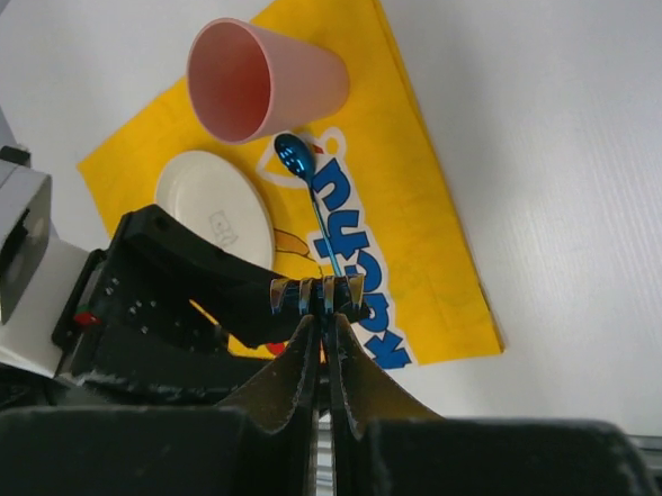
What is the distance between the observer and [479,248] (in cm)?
38.9

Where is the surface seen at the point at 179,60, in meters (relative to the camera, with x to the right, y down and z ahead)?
(-0.175, -0.217, 0.513)

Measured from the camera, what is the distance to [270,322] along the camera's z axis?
23.5cm

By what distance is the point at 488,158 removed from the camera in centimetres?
36.3

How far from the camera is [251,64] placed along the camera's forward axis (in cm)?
37.5

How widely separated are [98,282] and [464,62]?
31.2 centimetres

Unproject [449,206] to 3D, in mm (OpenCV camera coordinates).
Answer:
(105, -37, 390)

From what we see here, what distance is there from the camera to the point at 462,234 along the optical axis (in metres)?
0.39

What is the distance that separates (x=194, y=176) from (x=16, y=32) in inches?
16.40

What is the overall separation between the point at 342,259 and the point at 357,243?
2.7 cm

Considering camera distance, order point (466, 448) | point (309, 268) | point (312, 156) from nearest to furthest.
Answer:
1. point (466, 448)
2. point (312, 156)
3. point (309, 268)

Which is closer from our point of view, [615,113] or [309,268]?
[615,113]

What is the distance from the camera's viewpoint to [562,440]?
3.2cm

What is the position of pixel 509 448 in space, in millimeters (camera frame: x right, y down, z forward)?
(13, 15, 32)

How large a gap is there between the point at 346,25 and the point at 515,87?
0.517 ft

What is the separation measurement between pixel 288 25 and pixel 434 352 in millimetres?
351

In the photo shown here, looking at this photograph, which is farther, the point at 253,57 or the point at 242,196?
the point at 242,196

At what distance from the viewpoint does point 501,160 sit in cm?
35.8

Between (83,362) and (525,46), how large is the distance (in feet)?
1.13

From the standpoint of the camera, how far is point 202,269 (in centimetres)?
20.8

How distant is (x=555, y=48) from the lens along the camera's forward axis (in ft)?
1.03

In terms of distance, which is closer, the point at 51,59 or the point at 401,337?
the point at 401,337

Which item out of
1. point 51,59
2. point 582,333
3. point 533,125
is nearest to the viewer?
point 533,125
